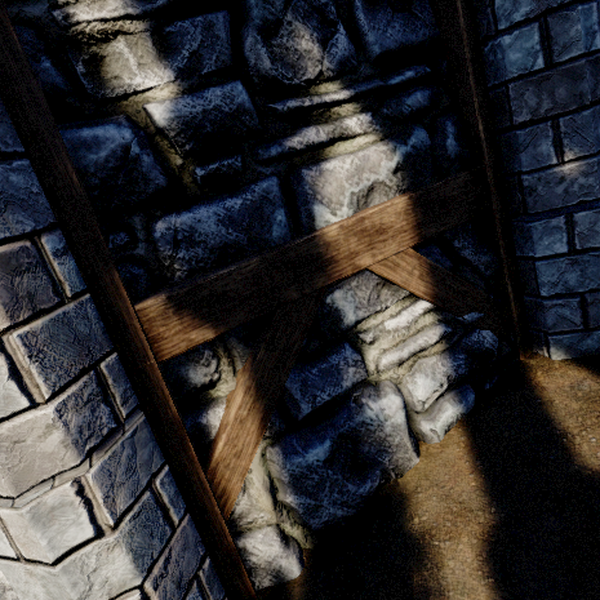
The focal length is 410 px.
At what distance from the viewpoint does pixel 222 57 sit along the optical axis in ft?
6.10

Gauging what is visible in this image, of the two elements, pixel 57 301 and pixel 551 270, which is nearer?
pixel 57 301

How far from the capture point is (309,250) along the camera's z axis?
203 centimetres

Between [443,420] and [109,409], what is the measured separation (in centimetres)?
190

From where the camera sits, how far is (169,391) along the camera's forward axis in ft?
5.82

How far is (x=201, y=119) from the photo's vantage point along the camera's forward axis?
1865 millimetres

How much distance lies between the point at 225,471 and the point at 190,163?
1.51m

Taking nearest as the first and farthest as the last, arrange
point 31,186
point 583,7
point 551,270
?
point 31,186
point 583,7
point 551,270

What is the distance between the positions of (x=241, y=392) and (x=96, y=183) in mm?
1153

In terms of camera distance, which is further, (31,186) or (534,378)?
(534,378)

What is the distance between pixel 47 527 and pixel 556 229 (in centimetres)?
277

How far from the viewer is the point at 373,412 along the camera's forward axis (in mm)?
2321

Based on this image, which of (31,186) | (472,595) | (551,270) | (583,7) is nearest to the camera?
(31,186)

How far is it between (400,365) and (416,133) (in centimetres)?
131

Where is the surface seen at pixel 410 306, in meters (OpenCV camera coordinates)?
(0.64, 0.03, 2.48)

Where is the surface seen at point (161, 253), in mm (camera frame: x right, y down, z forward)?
(-651, -219, 1875)

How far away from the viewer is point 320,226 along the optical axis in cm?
212

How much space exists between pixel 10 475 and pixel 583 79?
2.97 meters

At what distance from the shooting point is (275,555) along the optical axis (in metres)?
2.17

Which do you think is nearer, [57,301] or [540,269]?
[57,301]

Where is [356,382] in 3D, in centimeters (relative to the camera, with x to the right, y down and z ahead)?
(30, 45, 231)

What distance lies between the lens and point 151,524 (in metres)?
1.54

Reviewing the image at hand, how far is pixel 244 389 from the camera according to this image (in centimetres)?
198
